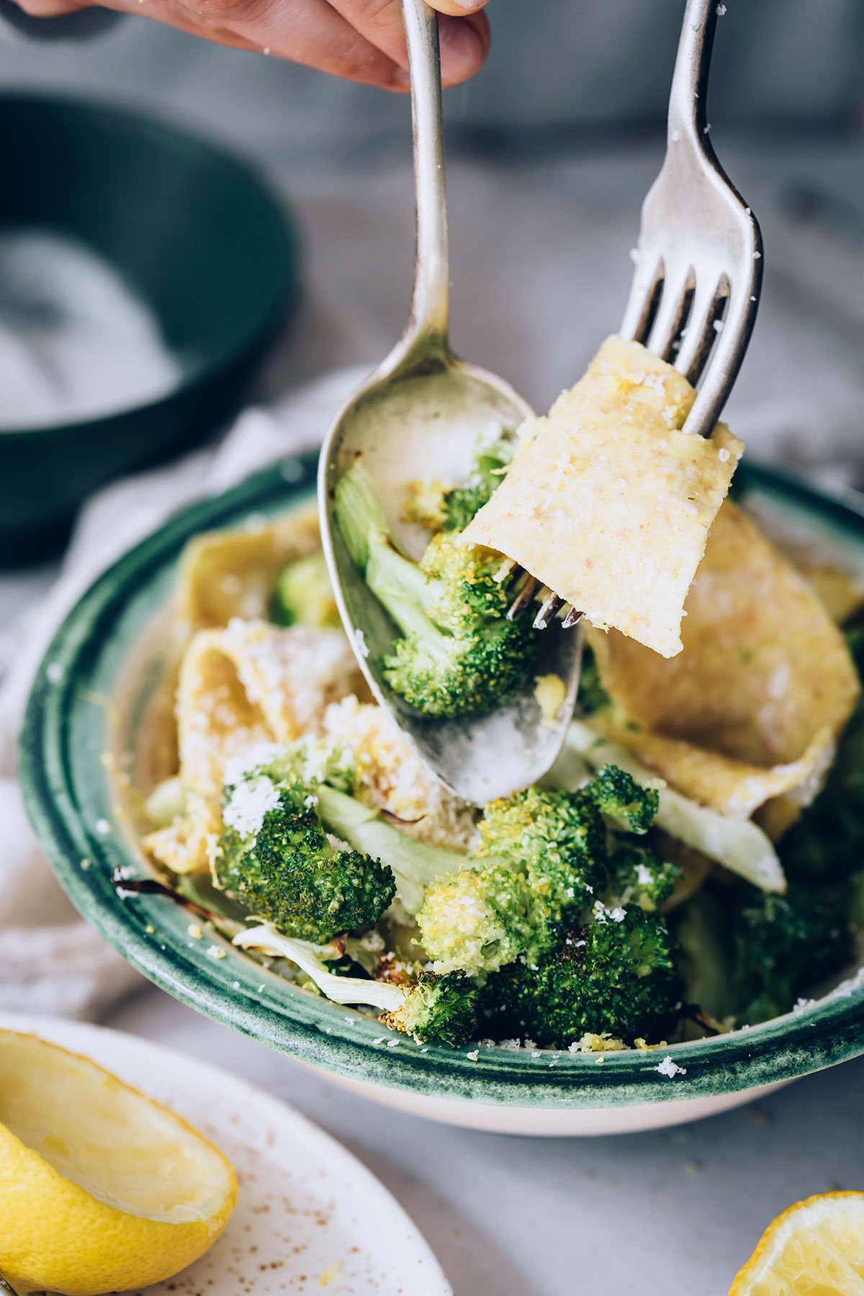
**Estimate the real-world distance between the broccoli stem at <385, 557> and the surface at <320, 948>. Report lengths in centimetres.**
around 6.6 centimetres

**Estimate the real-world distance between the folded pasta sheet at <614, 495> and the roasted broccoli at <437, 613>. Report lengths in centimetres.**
around 3.8 centimetres

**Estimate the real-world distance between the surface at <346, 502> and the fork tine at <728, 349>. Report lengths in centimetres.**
around 7.2 centimetres

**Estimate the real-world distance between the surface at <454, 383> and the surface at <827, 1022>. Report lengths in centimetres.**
around 12.6 centimetres

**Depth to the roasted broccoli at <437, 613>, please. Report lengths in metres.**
around 0.263 metres

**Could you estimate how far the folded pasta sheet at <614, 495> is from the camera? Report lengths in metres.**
around 0.243 metres

